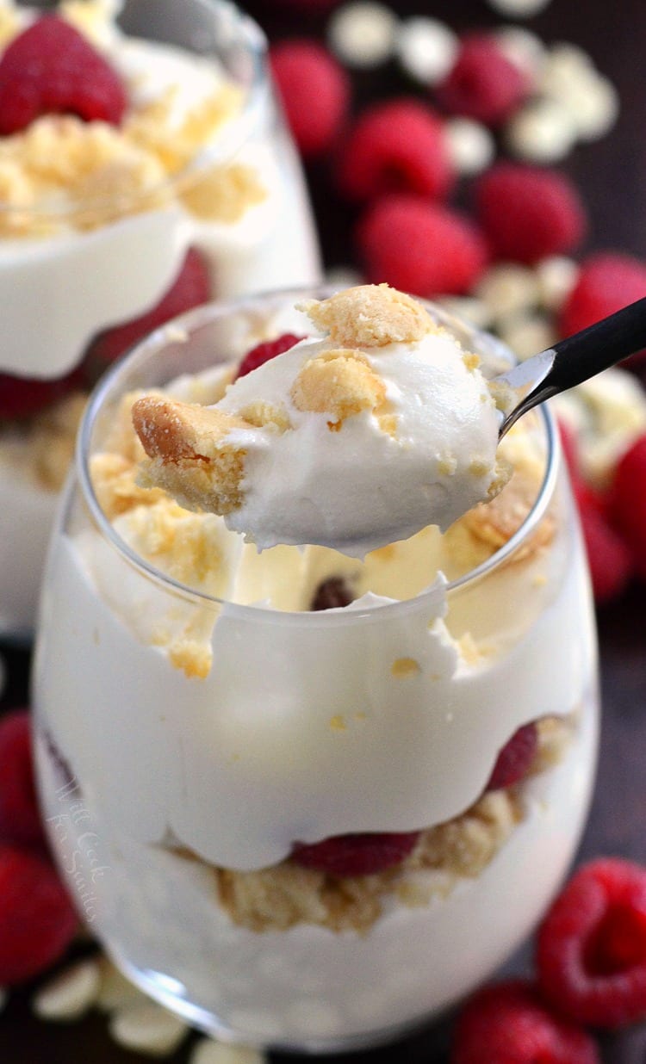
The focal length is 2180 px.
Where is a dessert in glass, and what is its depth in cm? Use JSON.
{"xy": [311, 675], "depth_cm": 28.5}
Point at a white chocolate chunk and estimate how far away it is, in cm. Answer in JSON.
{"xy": [148, 1029], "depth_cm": 35.3}
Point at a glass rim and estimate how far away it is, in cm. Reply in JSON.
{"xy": [272, 613], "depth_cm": 28.3}
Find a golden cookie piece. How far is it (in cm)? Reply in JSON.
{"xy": [370, 317], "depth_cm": 27.9}
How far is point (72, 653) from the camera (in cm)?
31.1
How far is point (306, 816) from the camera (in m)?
0.295
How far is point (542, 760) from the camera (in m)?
0.317
